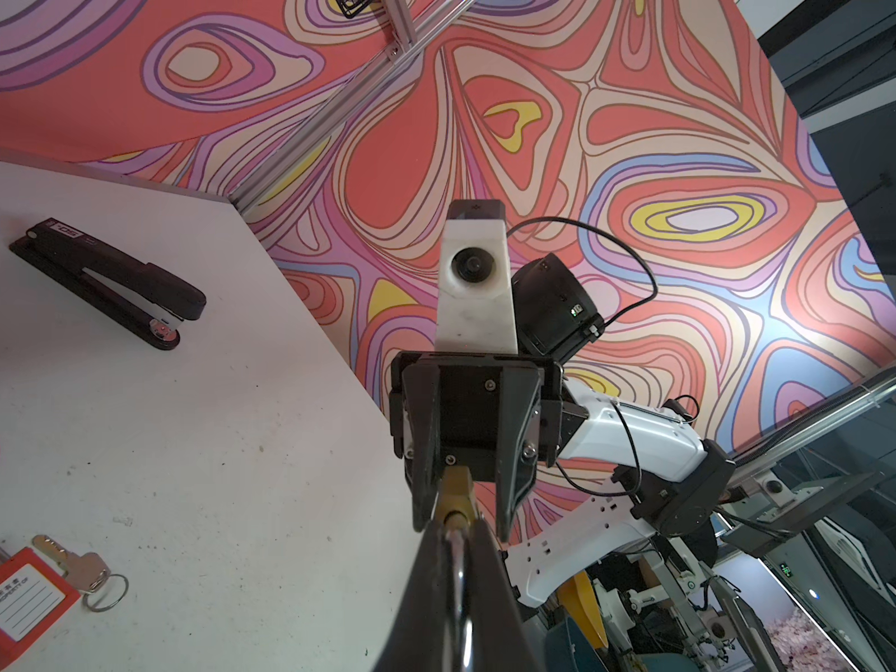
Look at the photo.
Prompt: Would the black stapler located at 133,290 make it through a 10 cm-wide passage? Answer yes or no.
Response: Yes

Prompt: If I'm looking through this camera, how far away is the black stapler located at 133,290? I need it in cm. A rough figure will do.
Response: 39 cm

